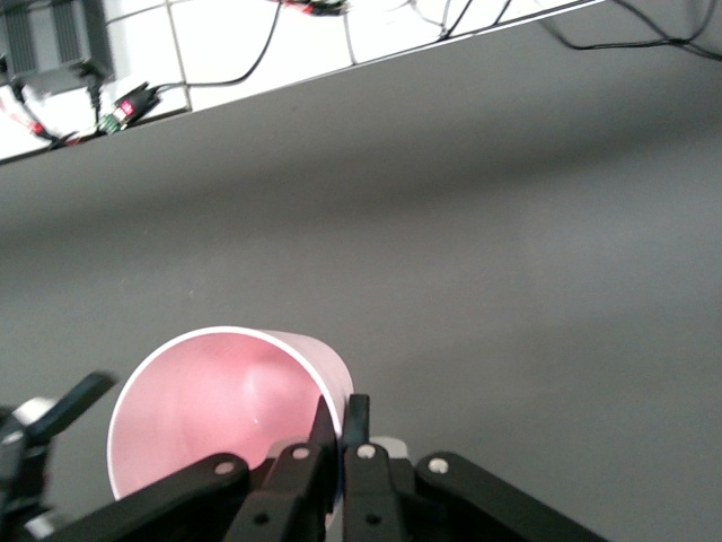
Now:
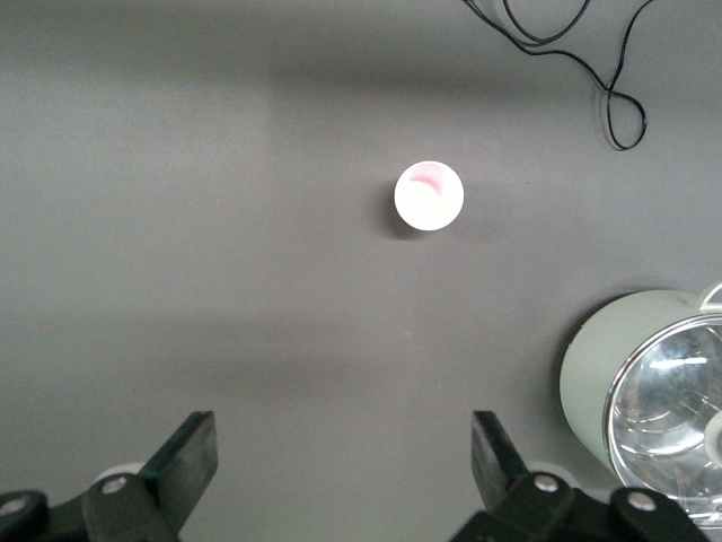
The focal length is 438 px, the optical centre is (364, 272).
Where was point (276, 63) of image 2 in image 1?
[511, 158]
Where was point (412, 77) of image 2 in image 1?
[649, 131]
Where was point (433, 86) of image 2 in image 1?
[674, 133]
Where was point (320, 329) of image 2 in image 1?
[627, 409]
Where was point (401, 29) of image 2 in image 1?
[624, 92]
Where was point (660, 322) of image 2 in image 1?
out of view
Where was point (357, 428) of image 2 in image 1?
[704, 517]
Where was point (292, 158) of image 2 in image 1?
[550, 242]
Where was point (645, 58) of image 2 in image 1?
out of view
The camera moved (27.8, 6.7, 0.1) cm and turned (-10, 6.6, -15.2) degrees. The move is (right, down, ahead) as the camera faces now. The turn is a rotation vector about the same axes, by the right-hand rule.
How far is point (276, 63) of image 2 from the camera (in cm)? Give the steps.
In image 1: (511, 158)
Lens distortion: small
Corrected for the turn = (511, 158) rotated by (10, -6.6, 15.2) degrees = (499, 116)
Parallax in x = 499 - 276 = 223 px
Pixels from centre = 499 - 364 = 135 px
Depth = (focal length × move right - pixels from centre × move ahead) / parallax = (438 × 27.8 - 135 × 0.1) / 223 = (12176.4 - 13.5) / 223 = 12162.9 / 223 = 54.5 cm
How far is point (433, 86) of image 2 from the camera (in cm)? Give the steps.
In image 1: (674, 133)
Lens distortion: small
Corrected for the turn = (674, 133) rotated by (10, -6.6, 15.2) degrees = (652, 139)
Parallax in x = 652 - 433 = 219 px
Pixels from centre = 652 - 364 = 288 px
Depth = (focal length × move right - pixels from centre × move ahead) / parallax = (438 × 27.8 - 288 × 0.1) / 219 = (12176.4 - 28.8) / 219 = 12147.6 / 219 = 55.5 cm
